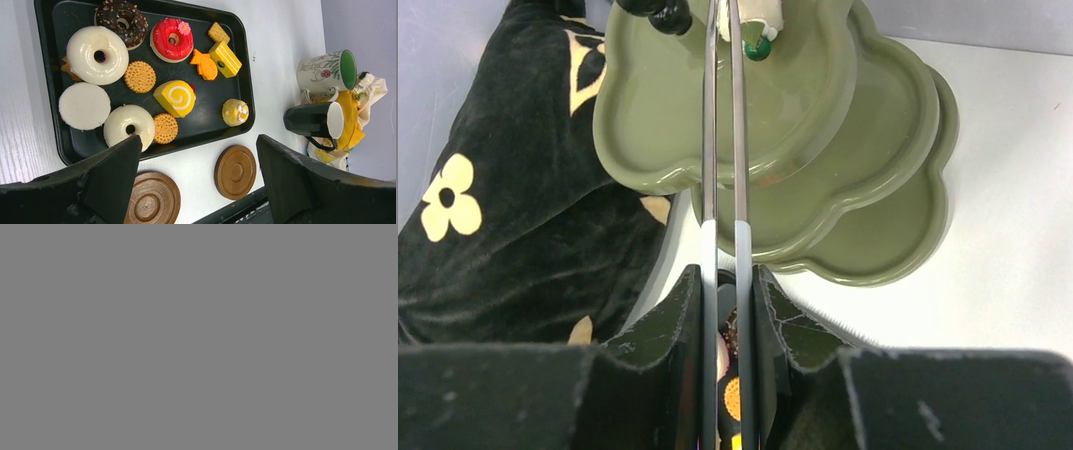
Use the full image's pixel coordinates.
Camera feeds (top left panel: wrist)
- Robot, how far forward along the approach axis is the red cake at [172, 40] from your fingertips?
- 22.5 cm
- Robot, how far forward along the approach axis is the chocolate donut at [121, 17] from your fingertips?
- 20.1 cm
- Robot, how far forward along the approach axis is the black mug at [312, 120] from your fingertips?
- 19.1 cm
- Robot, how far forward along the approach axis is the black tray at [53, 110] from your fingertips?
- 6.8 cm
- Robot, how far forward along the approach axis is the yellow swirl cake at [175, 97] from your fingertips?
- 13.3 cm
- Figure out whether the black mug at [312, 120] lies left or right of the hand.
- Right
